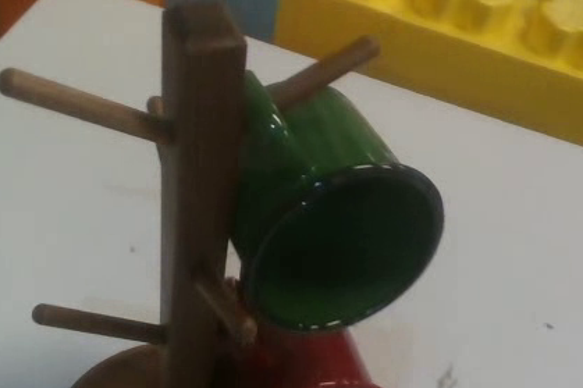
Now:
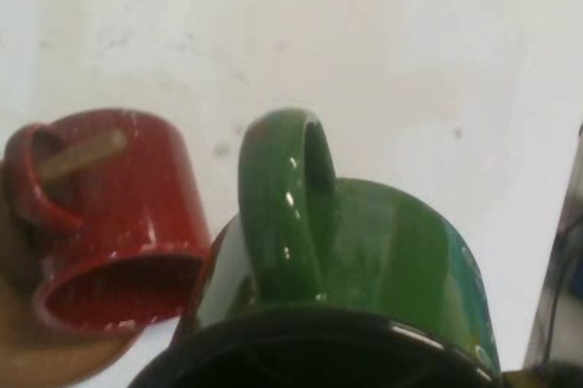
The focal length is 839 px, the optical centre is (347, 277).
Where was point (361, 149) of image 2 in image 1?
[463, 339]
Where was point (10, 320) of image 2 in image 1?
out of view
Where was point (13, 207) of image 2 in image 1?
[214, 346]
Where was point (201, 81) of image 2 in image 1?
hidden
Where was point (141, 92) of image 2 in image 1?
hidden
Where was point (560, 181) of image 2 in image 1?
out of view
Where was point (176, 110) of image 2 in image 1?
hidden
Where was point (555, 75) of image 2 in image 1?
out of view
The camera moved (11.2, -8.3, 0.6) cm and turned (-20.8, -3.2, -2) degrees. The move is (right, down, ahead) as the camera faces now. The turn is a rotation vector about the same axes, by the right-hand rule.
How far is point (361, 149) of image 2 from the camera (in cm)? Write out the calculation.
Same point in image 1: (463, 339)
Lens distortion: small
Without the rotation = (463, 339) rotated by (20.8, 3.2, 2) degrees = (520, 32)
Shift in x = 520 - 361 = 159 px
Pixels from centre = 520 - 347 = 173 px
Depth = (focal length * move right - pixels from centre * move ahead) / shift = (839 * 11.2 - 173 * 0.6) / 159 = (9396.8 - 103.8) / 159 = 9293 / 159 = 58.4 cm
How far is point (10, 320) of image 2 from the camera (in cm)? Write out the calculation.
Same point in image 1: out of view, so can't triangulate
Depth ≈ 48.7 cm
